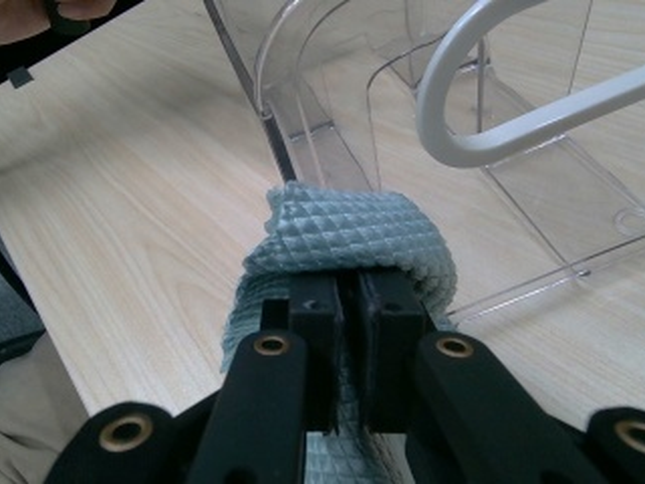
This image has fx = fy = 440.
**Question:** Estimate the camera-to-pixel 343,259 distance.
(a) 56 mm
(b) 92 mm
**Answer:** (b) 92 mm

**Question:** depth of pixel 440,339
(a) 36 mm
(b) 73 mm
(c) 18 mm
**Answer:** (b) 73 mm

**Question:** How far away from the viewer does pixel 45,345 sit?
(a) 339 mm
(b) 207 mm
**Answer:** (a) 339 mm

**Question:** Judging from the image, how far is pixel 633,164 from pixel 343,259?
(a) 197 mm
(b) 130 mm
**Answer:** (a) 197 mm

